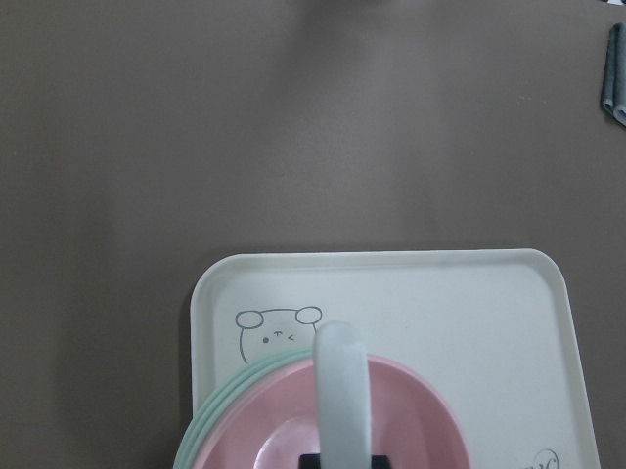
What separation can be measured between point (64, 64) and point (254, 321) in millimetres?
211

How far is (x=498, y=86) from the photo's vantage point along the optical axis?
1.410 ft

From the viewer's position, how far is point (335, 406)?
0.144 m

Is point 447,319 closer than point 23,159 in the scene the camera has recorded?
No

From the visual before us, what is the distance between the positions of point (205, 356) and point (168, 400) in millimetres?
33

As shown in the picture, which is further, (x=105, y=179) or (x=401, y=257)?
(x=401, y=257)

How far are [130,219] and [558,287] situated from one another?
13.58 inches

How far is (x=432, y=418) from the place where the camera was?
0.744ft

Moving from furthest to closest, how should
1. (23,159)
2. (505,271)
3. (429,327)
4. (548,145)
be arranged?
1. (548,145)
2. (505,271)
3. (429,327)
4. (23,159)

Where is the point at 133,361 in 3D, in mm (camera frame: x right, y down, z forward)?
(-107, 74, 271)

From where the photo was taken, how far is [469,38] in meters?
0.432

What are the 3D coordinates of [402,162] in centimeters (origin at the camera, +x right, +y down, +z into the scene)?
(7.3, -6.1, 37.2)

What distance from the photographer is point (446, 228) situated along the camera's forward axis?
37.1 centimetres

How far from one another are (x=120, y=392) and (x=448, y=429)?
0.183 metres

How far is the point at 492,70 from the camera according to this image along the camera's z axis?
0.432 meters

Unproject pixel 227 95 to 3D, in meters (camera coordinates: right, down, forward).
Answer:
(-0.063, -0.104, 0.333)

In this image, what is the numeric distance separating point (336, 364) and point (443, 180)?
0.887 ft

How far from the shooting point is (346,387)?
0.145 meters

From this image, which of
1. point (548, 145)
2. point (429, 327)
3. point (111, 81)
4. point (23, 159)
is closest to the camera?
point (23, 159)

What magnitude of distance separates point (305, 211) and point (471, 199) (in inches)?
5.95

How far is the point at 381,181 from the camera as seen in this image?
36.0cm

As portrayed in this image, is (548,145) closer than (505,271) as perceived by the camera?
No

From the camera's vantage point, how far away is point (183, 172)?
1.013ft
